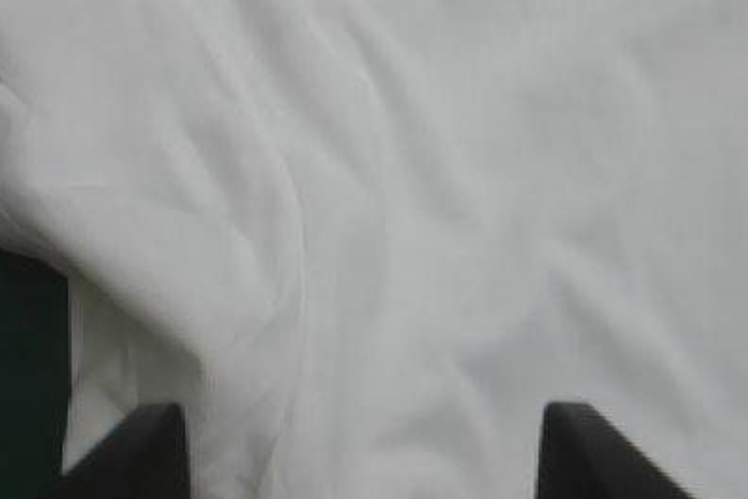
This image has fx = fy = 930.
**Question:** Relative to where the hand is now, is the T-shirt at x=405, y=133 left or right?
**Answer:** right

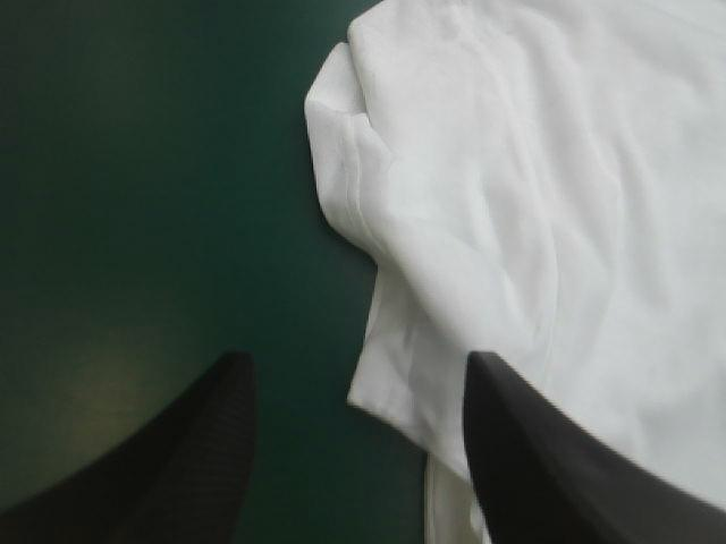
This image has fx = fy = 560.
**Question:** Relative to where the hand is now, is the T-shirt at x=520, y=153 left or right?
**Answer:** right

